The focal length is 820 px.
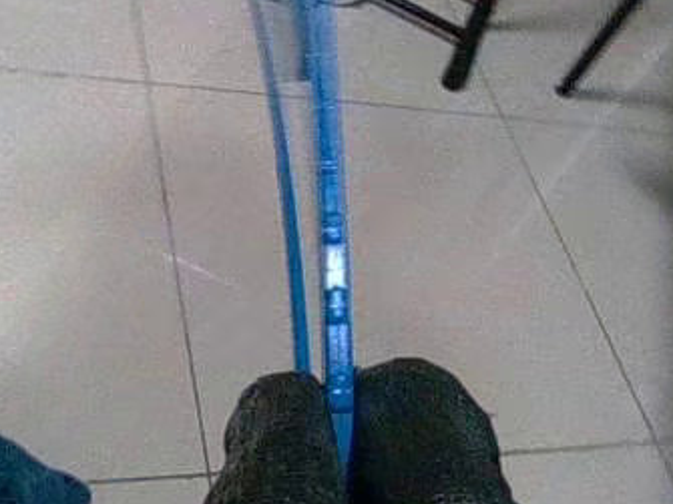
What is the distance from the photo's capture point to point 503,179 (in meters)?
1.119

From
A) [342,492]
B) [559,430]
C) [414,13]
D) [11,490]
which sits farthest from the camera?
[414,13]

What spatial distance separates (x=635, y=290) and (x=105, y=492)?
0.714 meters

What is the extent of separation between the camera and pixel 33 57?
986 mm

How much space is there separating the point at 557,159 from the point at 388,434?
3.778ft

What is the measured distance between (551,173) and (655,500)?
466 mm

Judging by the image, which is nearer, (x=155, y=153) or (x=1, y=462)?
(x=1, y=462)

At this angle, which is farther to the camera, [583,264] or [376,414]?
[583,264]

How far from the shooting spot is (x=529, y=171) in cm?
114.5

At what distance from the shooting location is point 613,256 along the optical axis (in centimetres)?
109.5

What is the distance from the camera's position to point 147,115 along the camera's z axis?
3.239ft

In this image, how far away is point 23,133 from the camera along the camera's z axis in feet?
3.002

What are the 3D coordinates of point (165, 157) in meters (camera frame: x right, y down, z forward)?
(-0.203, -0.110, 0.956)

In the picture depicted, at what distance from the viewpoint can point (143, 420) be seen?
2.475 ft

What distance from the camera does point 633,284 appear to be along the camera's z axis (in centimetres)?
107.6

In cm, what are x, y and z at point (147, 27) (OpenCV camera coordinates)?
(-25.1, -29.4, 107.9)

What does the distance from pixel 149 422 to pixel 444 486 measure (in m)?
0.728
